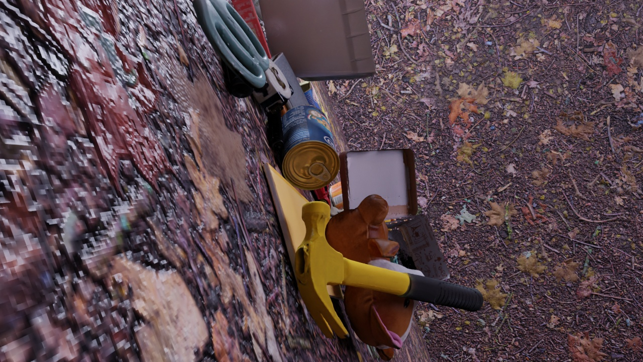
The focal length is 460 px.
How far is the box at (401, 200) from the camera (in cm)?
82.5
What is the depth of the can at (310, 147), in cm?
63.8
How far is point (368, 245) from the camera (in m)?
0.55
